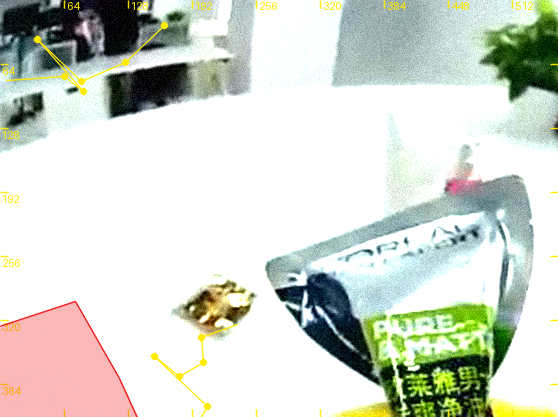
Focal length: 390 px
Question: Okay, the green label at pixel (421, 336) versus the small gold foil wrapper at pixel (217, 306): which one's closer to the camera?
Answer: The green label

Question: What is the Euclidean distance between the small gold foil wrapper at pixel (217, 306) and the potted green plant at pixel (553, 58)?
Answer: 89.0 cm

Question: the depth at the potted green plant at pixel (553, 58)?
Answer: 71.1 cm

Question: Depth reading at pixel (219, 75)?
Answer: 268.2 cm

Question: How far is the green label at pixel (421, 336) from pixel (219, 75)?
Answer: 280.4 cm

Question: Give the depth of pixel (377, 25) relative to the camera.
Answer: 306.8 cm

